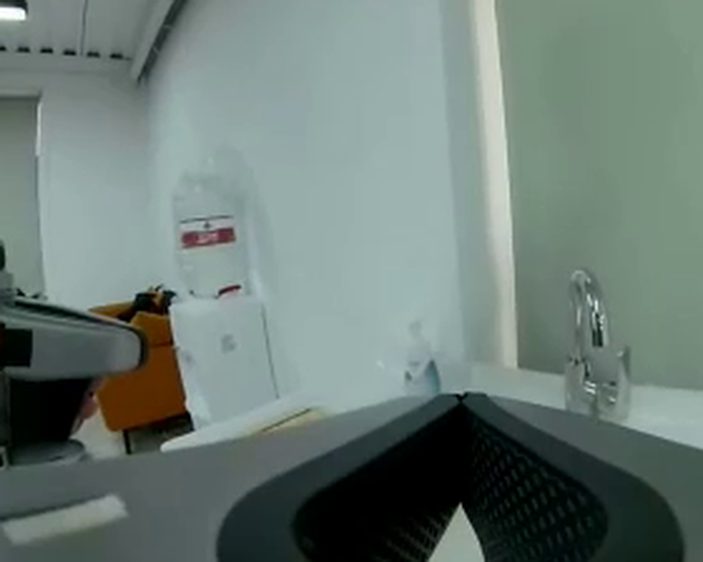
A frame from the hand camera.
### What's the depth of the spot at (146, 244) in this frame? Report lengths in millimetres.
3789 millimetres

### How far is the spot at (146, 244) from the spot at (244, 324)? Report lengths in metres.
2.871 metres

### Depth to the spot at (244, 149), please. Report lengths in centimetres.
144.0 centimetres

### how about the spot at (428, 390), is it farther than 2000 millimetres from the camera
no

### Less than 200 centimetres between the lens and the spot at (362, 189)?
yes

